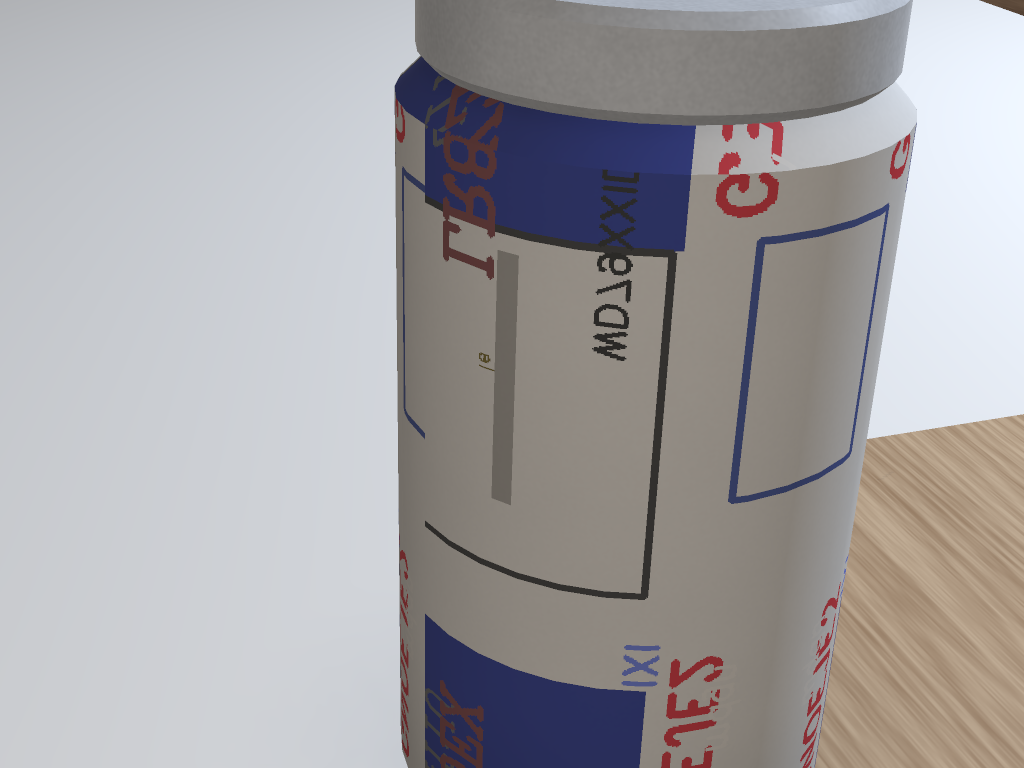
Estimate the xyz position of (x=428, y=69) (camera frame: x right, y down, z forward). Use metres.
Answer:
(-0.012, -0.047, 0.214)

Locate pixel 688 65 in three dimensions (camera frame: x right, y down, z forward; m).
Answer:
(0.023, -0.041, 0.185)

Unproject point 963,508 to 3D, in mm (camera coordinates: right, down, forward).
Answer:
(115, 32, 368)

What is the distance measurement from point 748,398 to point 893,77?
0.164 ft

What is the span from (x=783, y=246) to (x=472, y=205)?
43 mm

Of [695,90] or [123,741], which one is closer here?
[695,90]

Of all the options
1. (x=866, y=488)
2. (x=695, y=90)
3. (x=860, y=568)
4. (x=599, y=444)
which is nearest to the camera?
(x=695, y=90)

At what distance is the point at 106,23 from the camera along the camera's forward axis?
0.814 metres

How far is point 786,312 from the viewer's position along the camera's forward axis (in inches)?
7.91

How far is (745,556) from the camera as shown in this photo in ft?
0.716

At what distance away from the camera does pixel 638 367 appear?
20.1 centimetres

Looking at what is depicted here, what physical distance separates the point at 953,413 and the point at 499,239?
254 millimetres

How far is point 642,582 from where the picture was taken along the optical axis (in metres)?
0.217

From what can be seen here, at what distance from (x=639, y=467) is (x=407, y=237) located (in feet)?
0.163

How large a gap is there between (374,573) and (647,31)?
7.27 inches

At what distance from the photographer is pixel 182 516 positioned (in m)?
0.357

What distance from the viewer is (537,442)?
0.210 meters

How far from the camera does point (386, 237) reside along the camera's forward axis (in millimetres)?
530

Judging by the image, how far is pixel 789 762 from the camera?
24.9 centimetres

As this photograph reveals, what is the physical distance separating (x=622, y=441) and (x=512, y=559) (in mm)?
29

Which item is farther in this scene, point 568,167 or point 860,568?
point 860,568

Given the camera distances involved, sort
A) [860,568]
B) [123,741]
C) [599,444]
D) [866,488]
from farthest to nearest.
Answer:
[866,488] → [860,568] → [123,741] → [599,444]

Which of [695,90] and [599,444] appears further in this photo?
[599,444]
